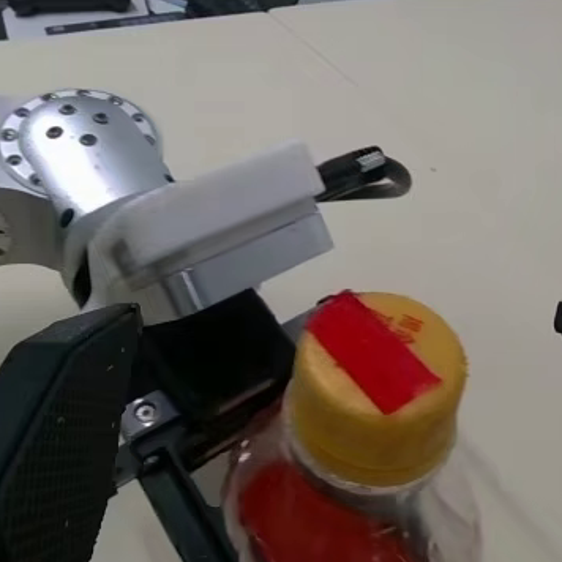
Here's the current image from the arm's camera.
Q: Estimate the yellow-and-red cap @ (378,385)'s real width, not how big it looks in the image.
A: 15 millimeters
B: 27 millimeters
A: B
